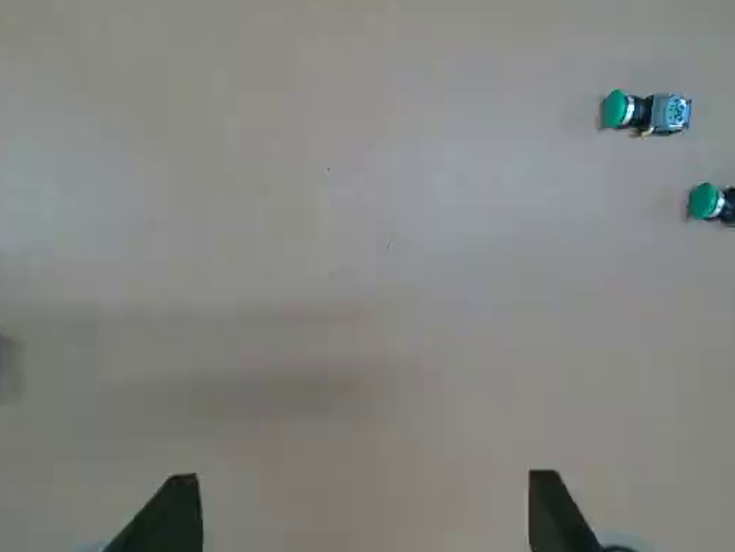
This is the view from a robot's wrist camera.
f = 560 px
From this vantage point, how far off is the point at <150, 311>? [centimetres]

Close to 61.0 centimetres.

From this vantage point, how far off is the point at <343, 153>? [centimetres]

Close to 58.4 centimetres.

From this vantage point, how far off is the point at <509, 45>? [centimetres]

Close to 56.4 centimetres.

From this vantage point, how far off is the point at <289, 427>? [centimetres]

Close to 61.2 centimetres.

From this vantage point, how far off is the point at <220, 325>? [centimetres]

Close to 60.7 centimetres.

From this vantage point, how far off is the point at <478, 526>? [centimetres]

Close to 60.9 centimetres.

